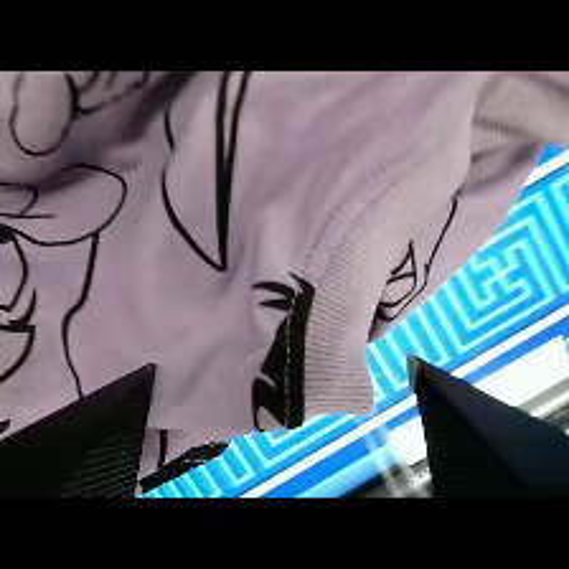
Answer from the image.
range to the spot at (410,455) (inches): 11.0
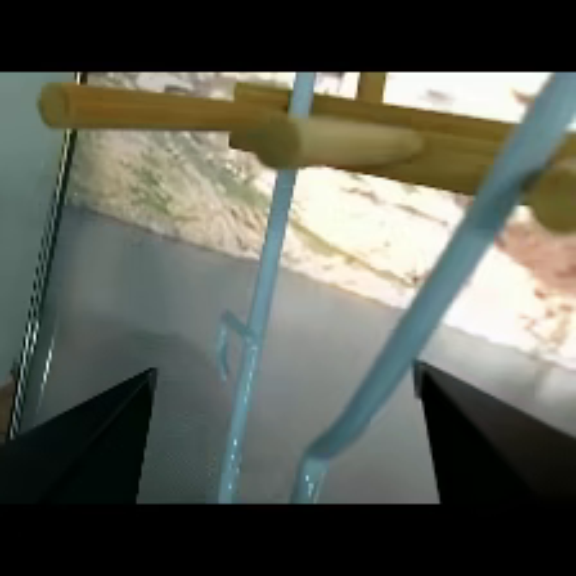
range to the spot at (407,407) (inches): 8.5
